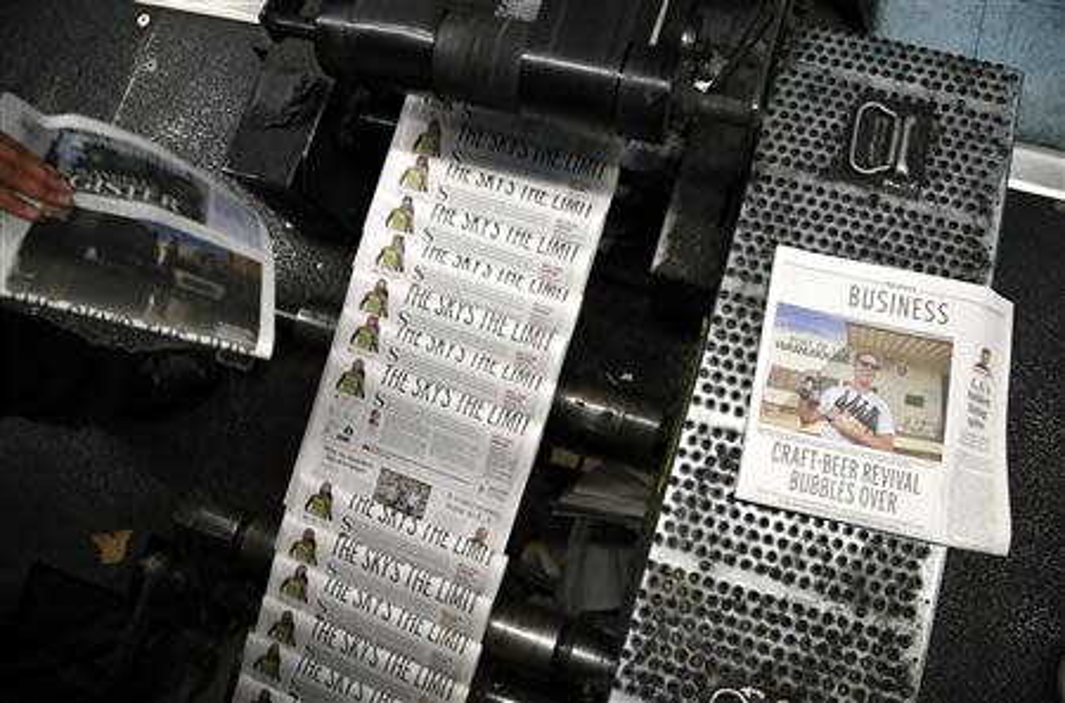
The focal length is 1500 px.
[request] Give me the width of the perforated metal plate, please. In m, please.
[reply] About 0.32 m.
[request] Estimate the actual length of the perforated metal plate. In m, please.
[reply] About 0.72 m.
